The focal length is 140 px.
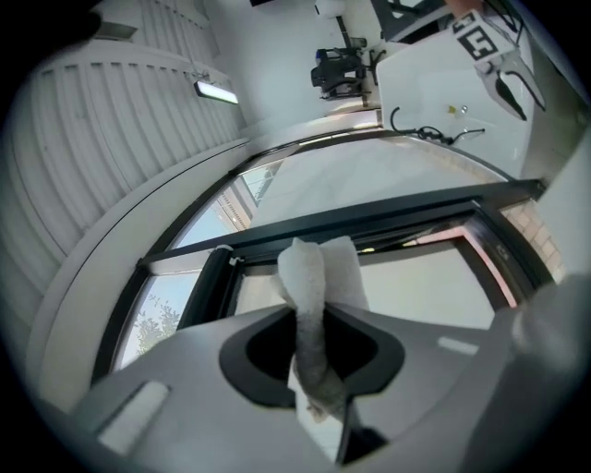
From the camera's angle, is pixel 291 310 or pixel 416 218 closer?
pixel 291 310

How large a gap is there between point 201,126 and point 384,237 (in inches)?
103.55

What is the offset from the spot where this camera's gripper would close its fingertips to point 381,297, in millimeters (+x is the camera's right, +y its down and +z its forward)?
(175, 88, 159)

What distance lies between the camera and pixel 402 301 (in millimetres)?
248

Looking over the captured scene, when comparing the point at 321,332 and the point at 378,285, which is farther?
the point at 378,285

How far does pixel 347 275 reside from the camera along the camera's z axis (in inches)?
4.42

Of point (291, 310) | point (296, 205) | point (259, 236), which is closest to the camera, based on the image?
point (291, 310)

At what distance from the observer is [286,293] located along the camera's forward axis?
99 millimetres

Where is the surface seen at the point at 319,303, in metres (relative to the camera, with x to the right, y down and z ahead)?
(0.015, 0.052, 0.096)

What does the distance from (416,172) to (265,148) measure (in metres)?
2.407

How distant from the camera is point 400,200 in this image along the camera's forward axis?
33.3cm

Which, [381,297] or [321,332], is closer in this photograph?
[321,332]

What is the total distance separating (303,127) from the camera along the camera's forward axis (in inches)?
80.65

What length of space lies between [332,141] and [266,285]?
1.768m

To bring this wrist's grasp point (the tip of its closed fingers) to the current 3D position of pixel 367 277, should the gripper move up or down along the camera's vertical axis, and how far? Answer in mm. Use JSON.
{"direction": "down", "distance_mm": 55}

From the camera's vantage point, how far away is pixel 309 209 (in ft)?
1.873

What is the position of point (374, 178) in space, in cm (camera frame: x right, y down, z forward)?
(38.8, -28.7, 64.5)

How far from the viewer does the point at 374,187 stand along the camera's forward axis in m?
0.578

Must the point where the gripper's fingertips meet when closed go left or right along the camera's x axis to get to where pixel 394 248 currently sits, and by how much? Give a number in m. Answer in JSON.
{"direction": "right", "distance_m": 0.245}

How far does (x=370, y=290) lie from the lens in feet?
0.948

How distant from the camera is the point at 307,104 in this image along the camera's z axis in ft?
6.682

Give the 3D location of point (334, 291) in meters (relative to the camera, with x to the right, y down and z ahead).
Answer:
(0.029, 0.048, 0.108)

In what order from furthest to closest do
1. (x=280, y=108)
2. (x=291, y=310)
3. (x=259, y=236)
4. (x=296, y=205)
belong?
(x=280, y=108)
(x=296, y=205)
(x=259, y=236)
(x=291, y=310)

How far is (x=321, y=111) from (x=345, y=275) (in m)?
3.049

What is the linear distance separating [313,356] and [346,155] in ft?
4.114

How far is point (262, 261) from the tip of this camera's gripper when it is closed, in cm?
27.7

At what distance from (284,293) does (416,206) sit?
393 mm
